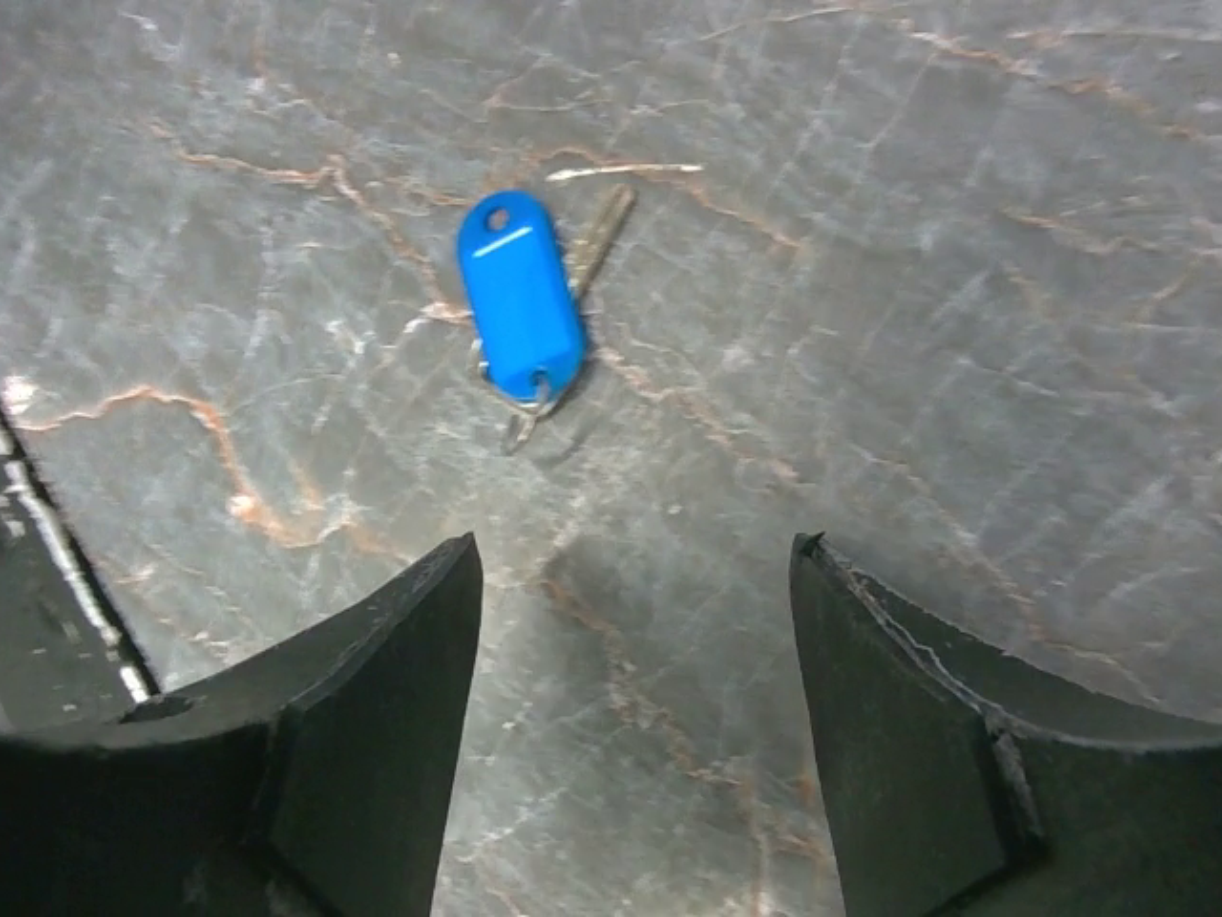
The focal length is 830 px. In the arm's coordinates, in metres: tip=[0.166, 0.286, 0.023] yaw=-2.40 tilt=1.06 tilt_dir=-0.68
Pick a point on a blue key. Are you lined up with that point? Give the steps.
Blue key: pixel (526, 316)
Spot straight below the gripper: (655, 556)
Offset right in the image ≈ -0.026 m
Offset up in the image ≈ 0.049 m
Image right, in the arm's axes = (cos(yaw), sin(yaw)) = (cos(-2.40), sin(-2.40)) = (-0.737, -0.675)
Image up, in the arm's axes = (-sin(yaw), cos(yaw)) = (0.675, -0.737)
Move = offset right · image right + offset up · image up = -0.026 · (-0.737, -0.675) + 0.049 · (0.675, -0.737) = (0.052, -0.019) m
Target = tip + move = (0.166, 0.286) + (0.052, -0.019) = (0.218, 0.267) m
Distance to move = √(0.052² + (-0.019)²) = 0.055 m
Lined up (within 0.02 m)? 0.055 ≥ 0.02, so no
